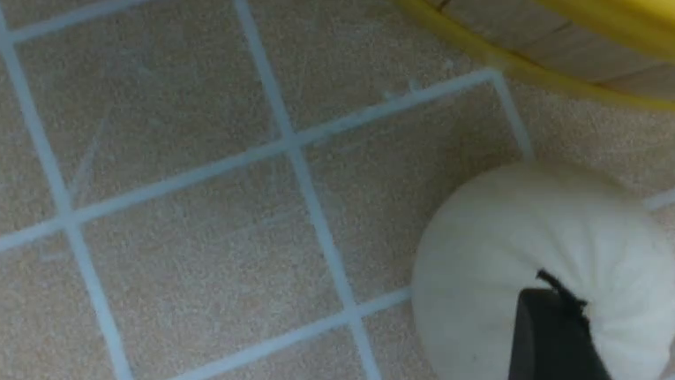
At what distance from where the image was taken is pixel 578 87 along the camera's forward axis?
0.534ft

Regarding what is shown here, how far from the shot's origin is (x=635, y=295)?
14.9 cm

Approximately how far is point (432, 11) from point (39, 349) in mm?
103

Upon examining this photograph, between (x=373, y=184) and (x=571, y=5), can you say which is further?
(x=373, y=184)

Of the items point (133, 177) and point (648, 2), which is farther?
point (133, 177)

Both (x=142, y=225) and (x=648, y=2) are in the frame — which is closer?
(x=648, y=2)

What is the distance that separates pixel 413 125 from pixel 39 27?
0.261ft

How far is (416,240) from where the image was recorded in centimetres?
16.9

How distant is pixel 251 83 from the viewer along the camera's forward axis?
166 mm

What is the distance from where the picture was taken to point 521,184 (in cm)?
16.3

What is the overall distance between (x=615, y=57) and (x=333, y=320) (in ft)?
0.25

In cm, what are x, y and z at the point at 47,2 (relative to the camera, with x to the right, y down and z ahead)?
(-5.9, -3.8, 16.2)

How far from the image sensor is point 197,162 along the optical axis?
165mm

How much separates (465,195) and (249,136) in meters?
0.05

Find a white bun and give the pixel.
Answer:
(558, 236)

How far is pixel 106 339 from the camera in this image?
0.534ft

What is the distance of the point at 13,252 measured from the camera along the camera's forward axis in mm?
161

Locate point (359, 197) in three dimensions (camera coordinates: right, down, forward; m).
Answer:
(0.005, 0.002, 0.167)
